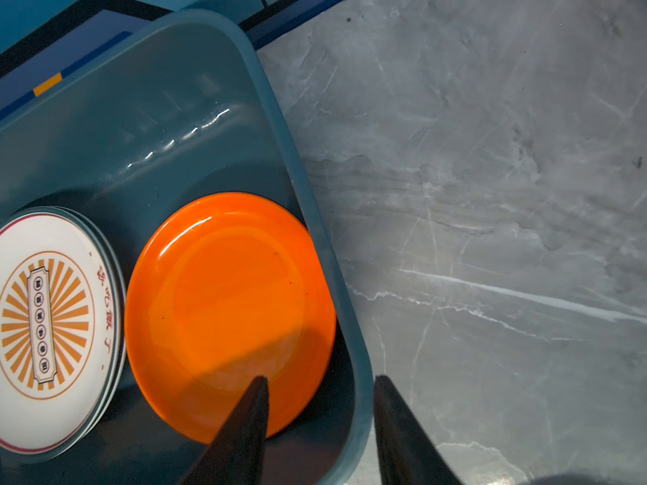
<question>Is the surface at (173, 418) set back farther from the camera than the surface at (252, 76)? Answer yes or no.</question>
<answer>yes</answer>
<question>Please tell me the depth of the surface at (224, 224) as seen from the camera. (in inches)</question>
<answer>7.5 in</answer>
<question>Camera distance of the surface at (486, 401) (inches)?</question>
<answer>6.7 in</answer>
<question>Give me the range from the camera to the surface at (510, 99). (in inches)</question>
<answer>7.1 in</answer>
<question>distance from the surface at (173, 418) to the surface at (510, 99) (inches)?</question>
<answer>11.7 in</answer>
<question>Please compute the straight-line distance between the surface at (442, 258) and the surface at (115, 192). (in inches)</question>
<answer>10.4 in</answer>
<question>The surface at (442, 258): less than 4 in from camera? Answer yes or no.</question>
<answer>no</answer>
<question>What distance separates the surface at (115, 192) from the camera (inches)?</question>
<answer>9.0 in</answer>
